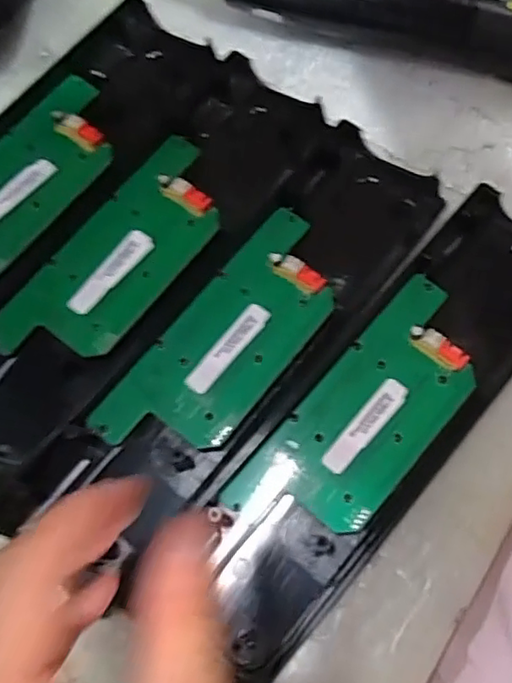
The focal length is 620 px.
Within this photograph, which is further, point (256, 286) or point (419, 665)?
point (256, 286)

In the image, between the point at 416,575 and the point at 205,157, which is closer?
the point at 416,575

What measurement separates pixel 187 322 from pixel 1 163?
13.3 centimetres

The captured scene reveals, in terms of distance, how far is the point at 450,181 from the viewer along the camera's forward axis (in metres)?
0.319

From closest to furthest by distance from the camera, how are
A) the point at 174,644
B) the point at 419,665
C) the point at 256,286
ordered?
the point at 174,644 → the point at 419,665 → the point at 256,286

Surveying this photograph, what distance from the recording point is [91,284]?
302mm

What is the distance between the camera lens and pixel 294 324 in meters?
0.289

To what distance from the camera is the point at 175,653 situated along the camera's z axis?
15.4 cm

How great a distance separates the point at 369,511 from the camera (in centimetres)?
25.6

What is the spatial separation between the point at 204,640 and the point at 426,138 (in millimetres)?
274

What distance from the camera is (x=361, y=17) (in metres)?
0.327

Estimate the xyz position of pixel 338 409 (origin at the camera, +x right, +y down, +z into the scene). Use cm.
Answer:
(3.7, 3.1, 27.3)

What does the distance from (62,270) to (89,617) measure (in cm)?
18.9

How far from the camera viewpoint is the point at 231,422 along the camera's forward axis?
277mm

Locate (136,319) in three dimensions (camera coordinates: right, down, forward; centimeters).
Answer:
(-5.5, -1.0, 29.6)

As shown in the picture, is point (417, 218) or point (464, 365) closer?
point (464, 365)

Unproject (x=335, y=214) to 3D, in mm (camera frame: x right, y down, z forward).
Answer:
(41, -64, 310)

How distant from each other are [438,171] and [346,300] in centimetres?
9.2

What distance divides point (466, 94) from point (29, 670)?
32.8cm

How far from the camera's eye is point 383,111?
337 millimetres

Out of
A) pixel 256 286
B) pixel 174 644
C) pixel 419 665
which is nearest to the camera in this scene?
pixel 174 644

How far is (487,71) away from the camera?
33.3 cm

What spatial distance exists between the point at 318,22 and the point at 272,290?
0.511 feet
